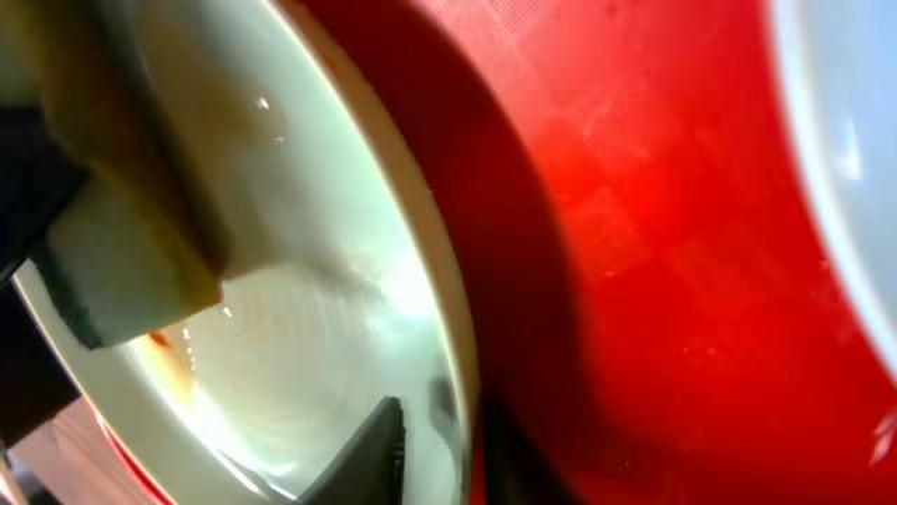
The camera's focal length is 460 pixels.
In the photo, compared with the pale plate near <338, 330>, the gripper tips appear lower.
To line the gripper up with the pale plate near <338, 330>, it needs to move 24 mm to the left.
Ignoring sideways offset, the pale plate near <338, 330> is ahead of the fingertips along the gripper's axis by 15 mm.
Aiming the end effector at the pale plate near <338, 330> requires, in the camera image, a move up.
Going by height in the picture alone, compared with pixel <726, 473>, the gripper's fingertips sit higher.
